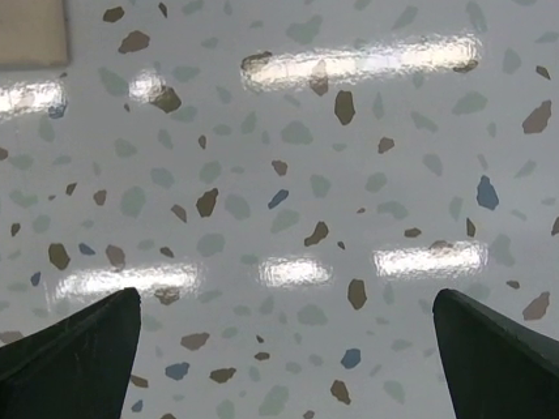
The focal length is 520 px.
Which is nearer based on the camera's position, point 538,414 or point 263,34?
point 538,414

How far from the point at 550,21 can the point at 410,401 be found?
253 millimetres

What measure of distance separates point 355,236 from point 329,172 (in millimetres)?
44

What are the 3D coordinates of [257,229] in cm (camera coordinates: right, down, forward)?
(-1.4, 1.3, 33.4)

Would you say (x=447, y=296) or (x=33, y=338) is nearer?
(x=33, y=338)

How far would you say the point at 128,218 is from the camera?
34.2 cm

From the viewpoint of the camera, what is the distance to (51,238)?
0.349m

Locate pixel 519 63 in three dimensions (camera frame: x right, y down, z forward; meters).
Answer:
(0.142, -0.086, 0.304)

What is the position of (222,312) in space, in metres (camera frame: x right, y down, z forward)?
(-0.038, 0.070, 0.345)

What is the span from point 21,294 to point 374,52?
28.5cm

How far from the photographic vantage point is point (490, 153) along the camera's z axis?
313mm

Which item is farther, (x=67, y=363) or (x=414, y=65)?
(x=414, y=65)

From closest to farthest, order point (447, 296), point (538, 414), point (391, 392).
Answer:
point (538, 414) → point (447, 296) → point (391, 392)

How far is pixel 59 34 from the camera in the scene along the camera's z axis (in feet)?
1.062

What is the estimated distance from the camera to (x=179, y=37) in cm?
32.2

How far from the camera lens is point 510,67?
0.305 m

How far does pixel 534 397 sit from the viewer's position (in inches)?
3.39

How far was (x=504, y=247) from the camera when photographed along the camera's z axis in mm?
320

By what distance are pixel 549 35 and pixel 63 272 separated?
34.2cm

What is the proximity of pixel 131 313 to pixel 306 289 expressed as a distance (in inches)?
8.09

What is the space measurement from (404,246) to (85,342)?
249 mm

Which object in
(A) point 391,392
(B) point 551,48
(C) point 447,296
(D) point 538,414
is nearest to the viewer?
(D) point 538,414

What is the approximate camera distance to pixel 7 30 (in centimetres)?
32.0
